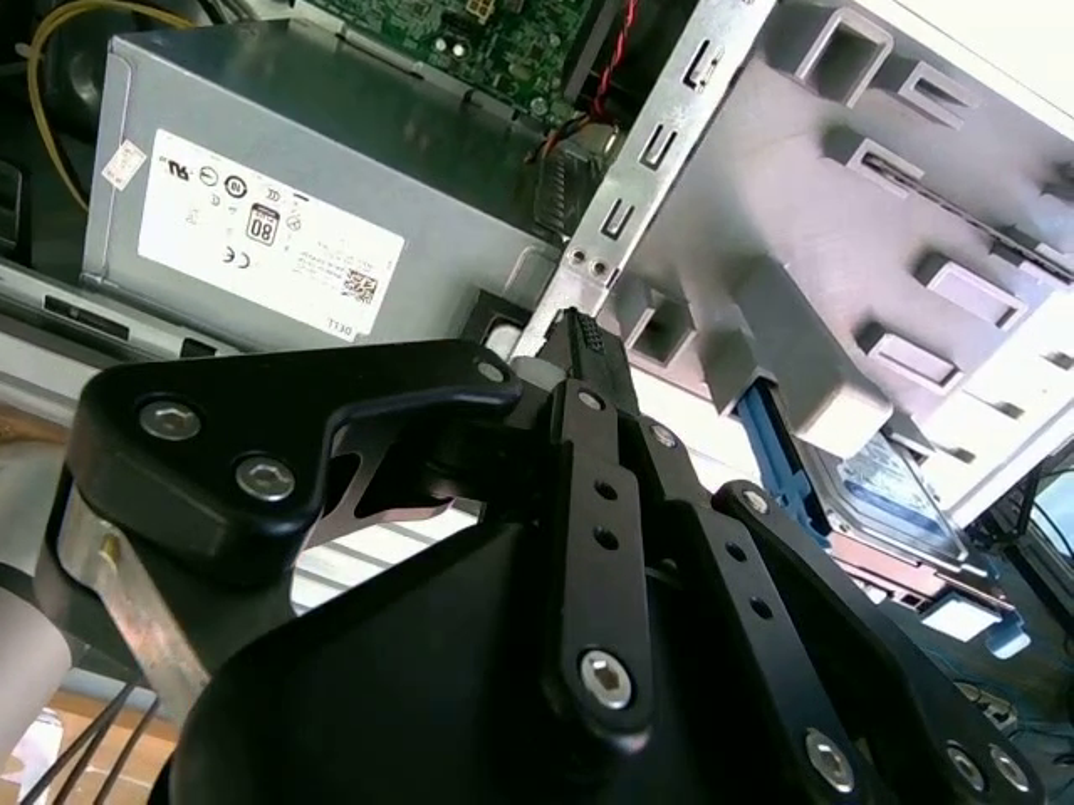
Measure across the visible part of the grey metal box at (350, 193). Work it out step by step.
True size ≈ 13.3 cm
Opposite edges: (95, 164), (532, 214)
Size in pixels = √((532 − 95)² + (214 − 164)²) = 440 px
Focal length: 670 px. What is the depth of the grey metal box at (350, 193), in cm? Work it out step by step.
Depth = focal length × true size ÷ size in pixels = 670 × 13.3 ÷ 440 = 20.3 cm
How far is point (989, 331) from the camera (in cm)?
37.4
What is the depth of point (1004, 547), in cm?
110.7
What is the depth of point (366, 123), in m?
0.220
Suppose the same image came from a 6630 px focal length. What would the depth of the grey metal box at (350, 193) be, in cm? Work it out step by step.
Depth = focal length × true size ÷ size in pixels = 6630 × 13.3 ÷ 440 = 200.4 cm
